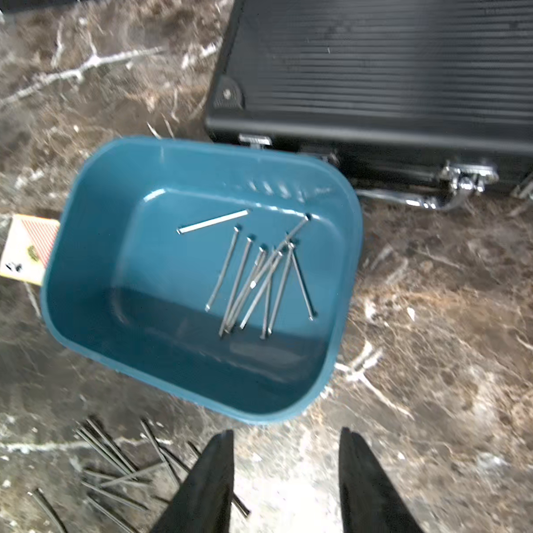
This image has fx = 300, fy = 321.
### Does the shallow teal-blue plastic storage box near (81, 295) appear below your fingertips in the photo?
No.

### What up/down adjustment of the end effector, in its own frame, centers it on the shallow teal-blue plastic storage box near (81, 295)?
4.8 centimetres down.

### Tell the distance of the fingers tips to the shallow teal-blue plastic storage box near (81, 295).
Approx. 25.1 centimetres.

